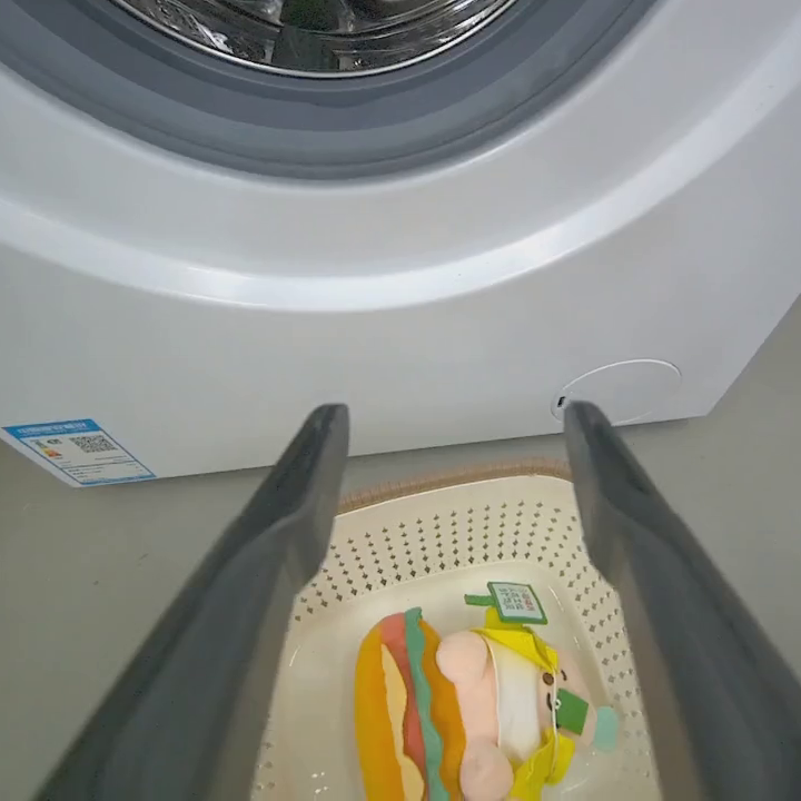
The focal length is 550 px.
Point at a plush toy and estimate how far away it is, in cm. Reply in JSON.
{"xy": [475, 713], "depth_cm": 34.5}
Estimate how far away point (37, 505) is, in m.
0.526
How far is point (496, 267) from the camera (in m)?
0.341
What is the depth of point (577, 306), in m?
0.370
